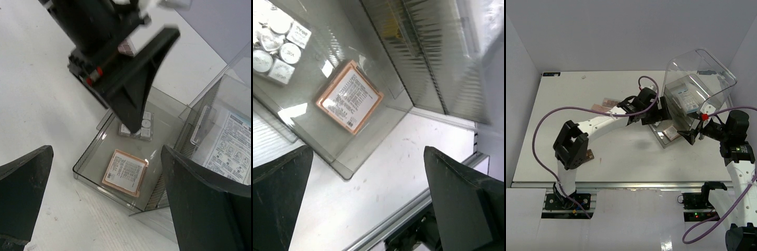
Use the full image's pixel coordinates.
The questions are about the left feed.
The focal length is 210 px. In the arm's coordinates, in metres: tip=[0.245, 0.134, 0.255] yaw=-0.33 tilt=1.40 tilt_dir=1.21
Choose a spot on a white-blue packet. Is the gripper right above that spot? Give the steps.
White-blue packet: at (232, 146)
Spot straight below the gripper: (81, 202)
Error right in the picture ~ 0.188 m
Error up in the picture ~ 0.057 m
Picture right, in the arm's axes = (cos(yaw), sin(yaw)) = (cos(-0.33), sin(-0.33)) = (0.946, -0.324)
Picture up, in the arm's axes = (-sin(yaw), cos(yaw)) = (0.324, 0.946)
Move = error right * picture right + error up * picture up = 0.188 * (0.946, -0.324) + 0.057 * (0.324, 0.946) = (0.196, -0.007) m
Goal = tip + move = (0.245, 0.134) + (0.196, -0.007) = (0.441, 0.127) m
Length of the move = sqrt(0.196**2 + (-0.007)**2) = 0.196 m
Lined up (within 0.02 m)? 0.196 >= 0.02, so no
